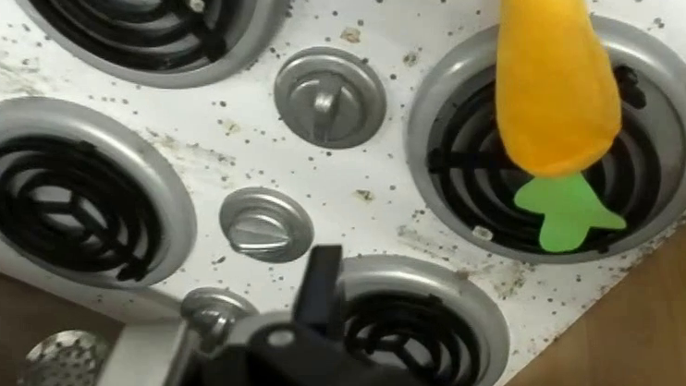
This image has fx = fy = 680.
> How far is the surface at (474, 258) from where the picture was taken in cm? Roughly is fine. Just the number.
35
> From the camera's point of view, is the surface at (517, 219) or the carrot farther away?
surface at (517, 219)
